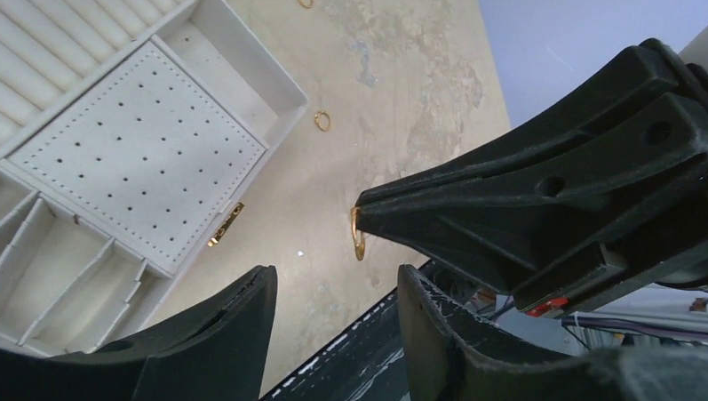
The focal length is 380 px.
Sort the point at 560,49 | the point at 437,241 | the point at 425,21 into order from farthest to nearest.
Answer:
the point at 560,49, the point at 425,21, the point at 437,241

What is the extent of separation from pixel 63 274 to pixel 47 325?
29 mm

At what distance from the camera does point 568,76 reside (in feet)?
2.11

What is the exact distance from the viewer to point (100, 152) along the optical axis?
0.21m

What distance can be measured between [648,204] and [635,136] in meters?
0.02

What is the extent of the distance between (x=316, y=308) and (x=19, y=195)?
257 mm

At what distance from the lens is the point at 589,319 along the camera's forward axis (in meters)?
0.74

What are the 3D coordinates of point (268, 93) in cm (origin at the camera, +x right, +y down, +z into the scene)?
(-6.8, -8.5, 30.5)

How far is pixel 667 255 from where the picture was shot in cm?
12.5

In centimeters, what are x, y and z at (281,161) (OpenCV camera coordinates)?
(-7.0, -3.8, 37.0)

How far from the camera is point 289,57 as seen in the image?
1.278ft

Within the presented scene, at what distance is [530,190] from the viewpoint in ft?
0.44

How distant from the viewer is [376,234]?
6.72 inches

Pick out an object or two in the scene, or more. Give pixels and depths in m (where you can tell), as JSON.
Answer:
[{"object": "table", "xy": [322, 121], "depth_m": 0.412}, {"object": "held ring", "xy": [357, 236]}, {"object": "dotted stud panel", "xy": [133, 160], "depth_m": 0.217}]

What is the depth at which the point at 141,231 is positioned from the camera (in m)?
0.21

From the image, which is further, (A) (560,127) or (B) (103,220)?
(B) (103,220)

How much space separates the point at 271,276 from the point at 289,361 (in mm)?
257
